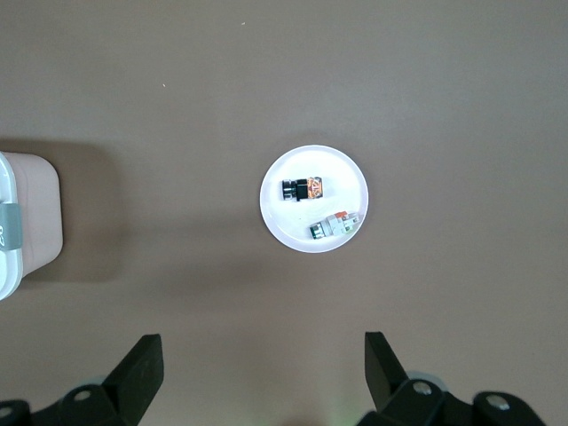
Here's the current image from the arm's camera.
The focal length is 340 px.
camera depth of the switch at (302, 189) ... 0.573 meters
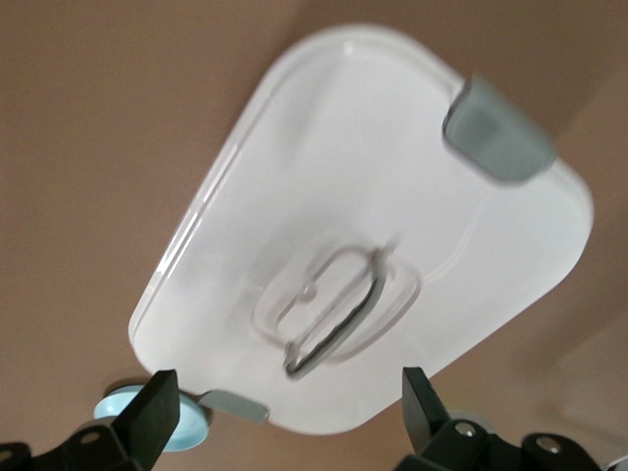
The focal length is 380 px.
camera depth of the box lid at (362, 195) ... 0.227 meters
